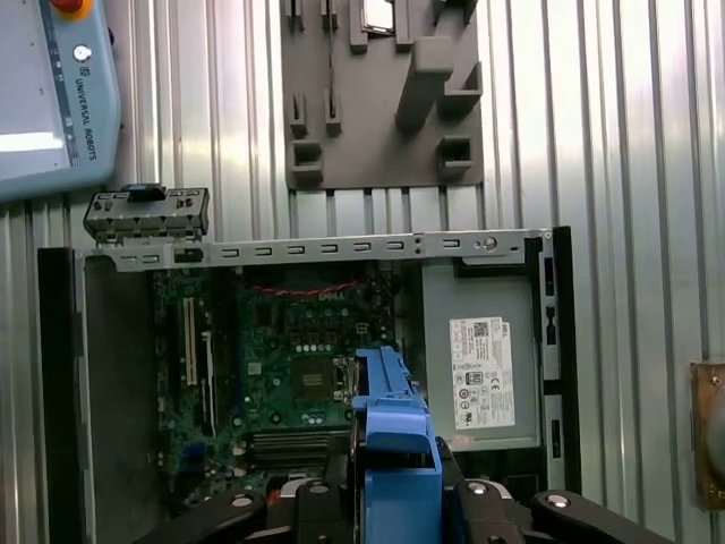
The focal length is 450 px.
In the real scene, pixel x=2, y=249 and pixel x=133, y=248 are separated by 27.8 cm, point to point.
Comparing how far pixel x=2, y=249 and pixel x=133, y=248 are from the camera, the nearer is pixel x=133, y=248.
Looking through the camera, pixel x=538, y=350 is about 31.4 cm away.
